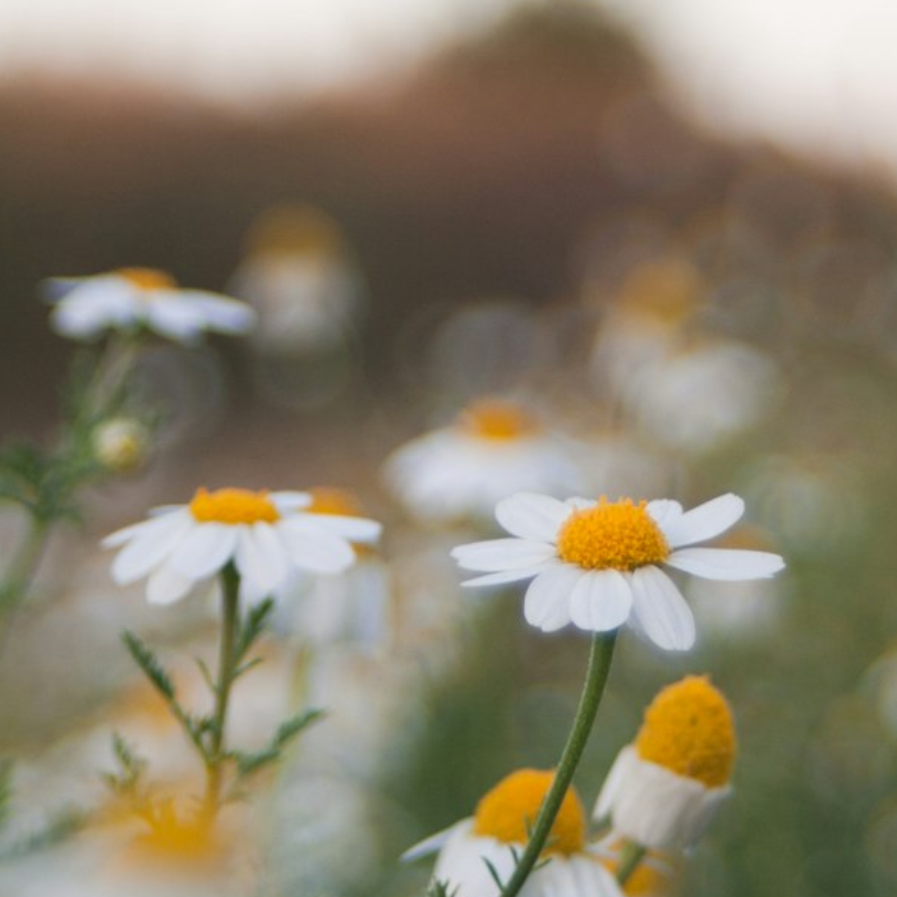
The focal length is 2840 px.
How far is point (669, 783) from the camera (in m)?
0.263
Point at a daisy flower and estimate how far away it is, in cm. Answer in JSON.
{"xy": [611, 561], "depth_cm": 25.2}
